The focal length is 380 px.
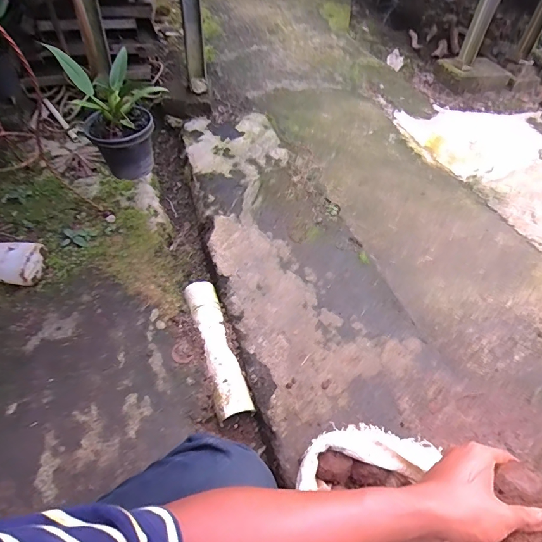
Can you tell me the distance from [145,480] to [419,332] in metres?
0.778

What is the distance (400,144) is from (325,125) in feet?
1.075

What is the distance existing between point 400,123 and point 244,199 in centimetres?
87.9

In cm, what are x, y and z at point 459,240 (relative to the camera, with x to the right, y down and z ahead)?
(60.8, -9.9, 122.7)

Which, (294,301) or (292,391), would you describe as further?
(294,301)

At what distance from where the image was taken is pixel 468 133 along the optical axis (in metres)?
1.648

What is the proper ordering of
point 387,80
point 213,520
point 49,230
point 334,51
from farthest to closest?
point 334,51
point 387,80
point 49,230
point 213,520

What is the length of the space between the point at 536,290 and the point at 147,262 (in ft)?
3.713

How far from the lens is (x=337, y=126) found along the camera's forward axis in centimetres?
165.2

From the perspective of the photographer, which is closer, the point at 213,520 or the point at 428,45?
the point at 213,520

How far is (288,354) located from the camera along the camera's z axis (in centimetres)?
93.7

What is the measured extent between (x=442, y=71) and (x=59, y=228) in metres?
1.956

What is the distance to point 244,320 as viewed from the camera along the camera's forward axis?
3.298 ft

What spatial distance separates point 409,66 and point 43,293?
7.166 feet

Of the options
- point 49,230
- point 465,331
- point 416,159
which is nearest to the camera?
point 465,331

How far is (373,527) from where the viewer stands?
1.022ft

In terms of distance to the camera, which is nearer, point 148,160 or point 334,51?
point 148,160

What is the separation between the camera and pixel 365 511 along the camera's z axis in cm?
31.8

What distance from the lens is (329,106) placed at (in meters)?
1.758

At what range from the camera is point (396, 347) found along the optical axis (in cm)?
94.8

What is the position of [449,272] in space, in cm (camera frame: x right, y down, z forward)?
(52.7, 0.5, 112.5)

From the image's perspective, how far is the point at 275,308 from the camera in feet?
3.349

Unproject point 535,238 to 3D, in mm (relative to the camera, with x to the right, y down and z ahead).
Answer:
(871, -107, 1251)
